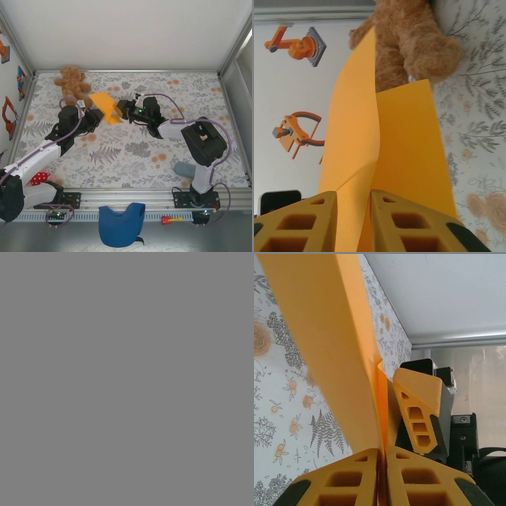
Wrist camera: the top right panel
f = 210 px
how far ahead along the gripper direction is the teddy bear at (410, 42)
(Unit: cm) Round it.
22
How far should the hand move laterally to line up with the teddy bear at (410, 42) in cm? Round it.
7 to the right
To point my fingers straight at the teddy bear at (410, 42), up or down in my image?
up
